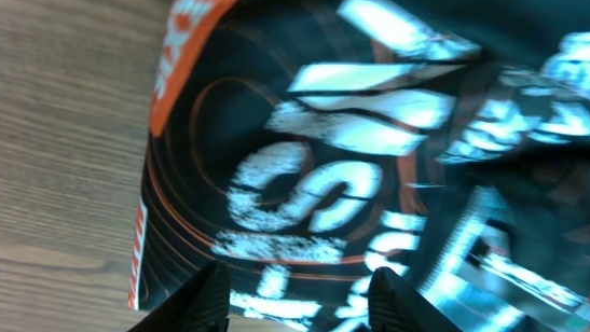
camera depth of the spot at x=366, y=167	144 millimeters
3D distance between the spot at x=13, y=222 and the spot at x=366, y=167	188 millimeters
distant one of the spot at x=13, y=222, the spot at x=485, y=67	the spot at x=13, y=222
greater camera distance (the spot at x=72, y=58, the spot at x=256, y=38)	the spot at x=72, y=58
the spot at x=18, y=7 z-depth	134 millimeters
the spot at x=352, y=90 depth value	132 millimeters
the spot at x=72, y=58 distance from the spot at x=256, y=38	81 millimeters
